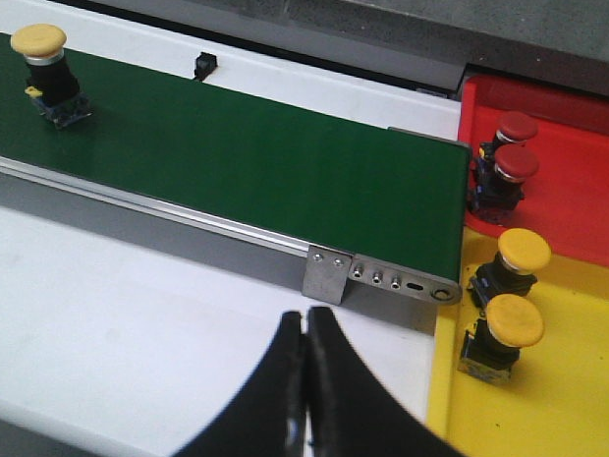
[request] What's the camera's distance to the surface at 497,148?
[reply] roughly 46.1 centimetres
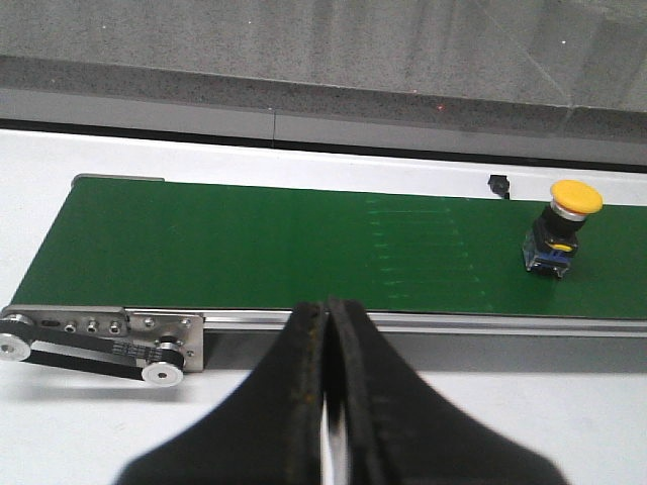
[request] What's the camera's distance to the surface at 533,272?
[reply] roughly 41.2 centimetres
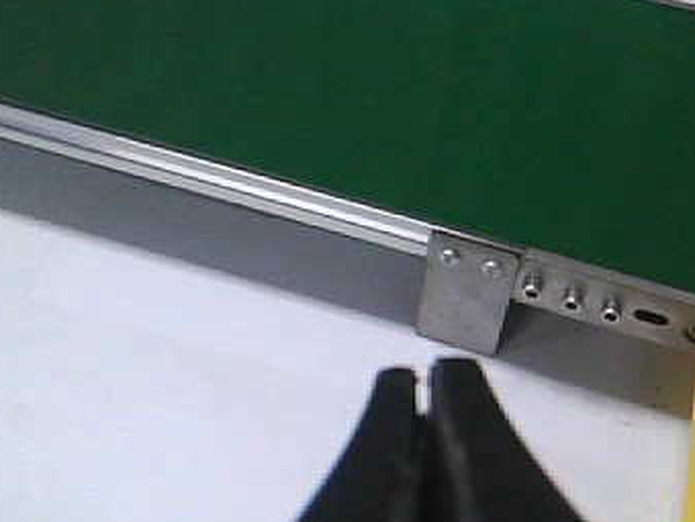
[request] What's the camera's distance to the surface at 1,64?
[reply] roughly 39.2 centimetres
